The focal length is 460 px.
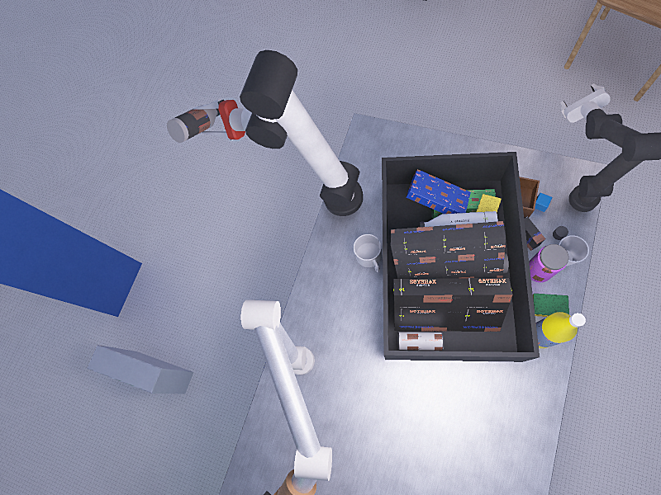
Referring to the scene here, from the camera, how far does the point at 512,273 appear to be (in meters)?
1.38

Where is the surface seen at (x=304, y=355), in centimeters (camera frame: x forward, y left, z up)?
(129.1, 7.4, -30.6)

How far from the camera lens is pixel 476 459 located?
127.2 centimetres

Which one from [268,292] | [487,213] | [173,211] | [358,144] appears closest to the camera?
[487,213]

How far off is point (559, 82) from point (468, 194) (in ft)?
4.85

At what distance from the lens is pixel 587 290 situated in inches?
81.55

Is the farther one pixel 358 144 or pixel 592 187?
pixel 358 144

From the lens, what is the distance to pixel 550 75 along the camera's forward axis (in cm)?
243.6

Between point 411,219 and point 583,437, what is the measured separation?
124.3cm

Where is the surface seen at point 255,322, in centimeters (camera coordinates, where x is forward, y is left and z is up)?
(96.2, 15.8, -15.8)

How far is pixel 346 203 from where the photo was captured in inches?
57.23

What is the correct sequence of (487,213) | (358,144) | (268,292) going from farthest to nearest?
(268,292) > (358,144) > (487,213)

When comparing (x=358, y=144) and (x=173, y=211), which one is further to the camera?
(x=173, y=211)

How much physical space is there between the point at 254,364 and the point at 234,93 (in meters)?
1.57

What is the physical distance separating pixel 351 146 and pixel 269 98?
26.36 inches

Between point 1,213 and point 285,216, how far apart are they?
1218 mm

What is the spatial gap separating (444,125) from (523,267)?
136.5 centimetres

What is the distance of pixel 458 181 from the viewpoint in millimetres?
1525

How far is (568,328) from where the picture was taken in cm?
111.1

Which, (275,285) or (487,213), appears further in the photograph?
(275,285)

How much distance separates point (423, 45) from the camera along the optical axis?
260.6 centimetres

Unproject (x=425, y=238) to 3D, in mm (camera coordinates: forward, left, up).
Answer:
(1213, -252, 25)

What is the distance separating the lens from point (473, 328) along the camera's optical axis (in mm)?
1345
